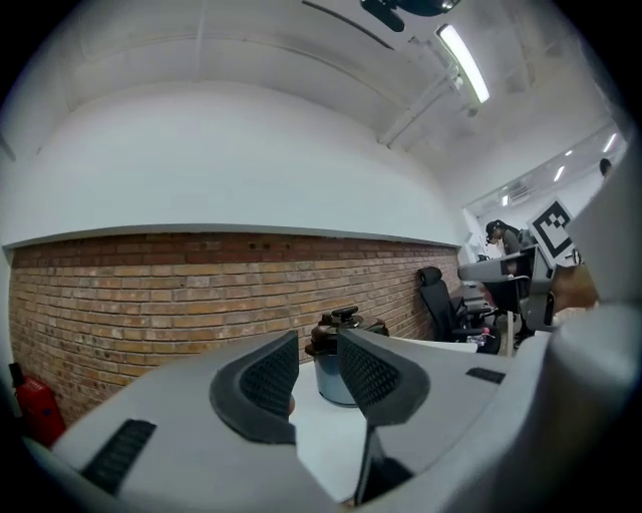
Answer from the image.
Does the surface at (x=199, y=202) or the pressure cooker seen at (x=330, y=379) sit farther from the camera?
The surface at (x=199, y=202).
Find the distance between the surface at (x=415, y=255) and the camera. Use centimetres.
Around 138.4 centimetres.
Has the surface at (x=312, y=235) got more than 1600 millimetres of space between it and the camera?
Nope.
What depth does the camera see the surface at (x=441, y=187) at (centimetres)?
Around 237.2 centimetres.
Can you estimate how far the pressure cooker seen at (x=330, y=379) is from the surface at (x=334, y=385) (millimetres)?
Around 22 millimetres.
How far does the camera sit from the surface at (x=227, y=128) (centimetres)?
Around 70.7 centimetres.
